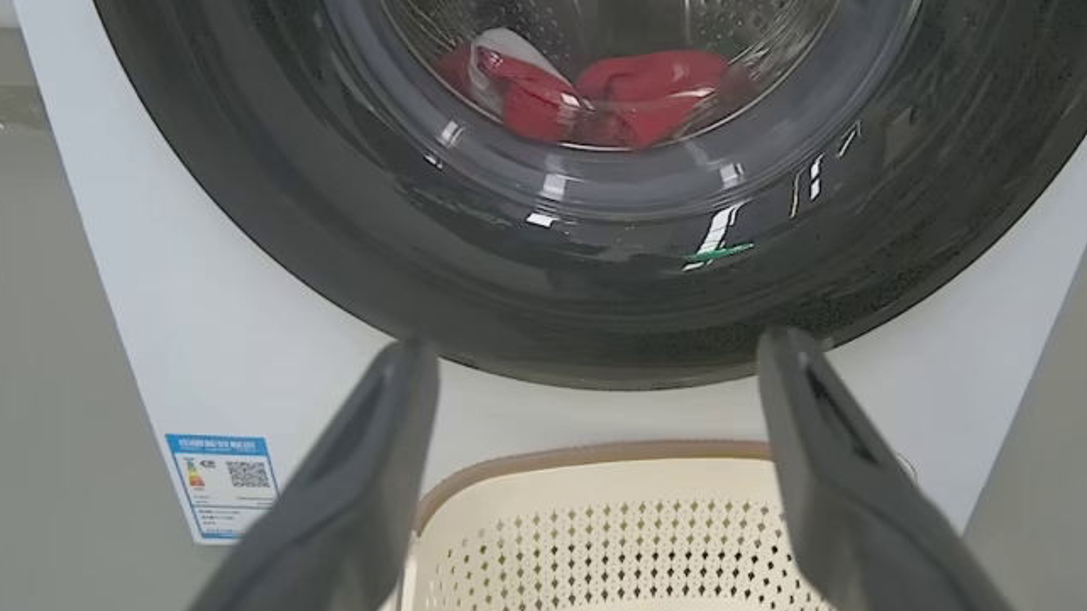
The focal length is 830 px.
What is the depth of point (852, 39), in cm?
44.5
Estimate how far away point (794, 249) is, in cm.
44.0
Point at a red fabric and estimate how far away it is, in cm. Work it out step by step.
Location: (644, 88)
Edges: (650, 54), (659, 140)
Size in the image = sqrt((659 - 650)**2 + (140 - 54)**2) = 86 px
Actual size ~ 5.3 cm
Depth = focal length * actual size / size in the image = 830 * 5.3 / 86 = 51.2 cm
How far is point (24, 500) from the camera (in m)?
0.664
